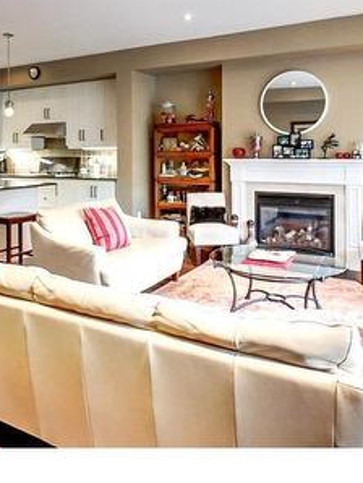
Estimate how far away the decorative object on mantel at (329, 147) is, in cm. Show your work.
Opposite edges: (337, 138), (321, 157)
Real size ≈ 29.2 cm
Size in pixels = √((337 - 321)² + (157 - 138)²) = 25 px
Focal length ≈ 440 px
Distance = focal length × real size / size in pixels = 440 × 29.2 / 25 = 513.9 cm
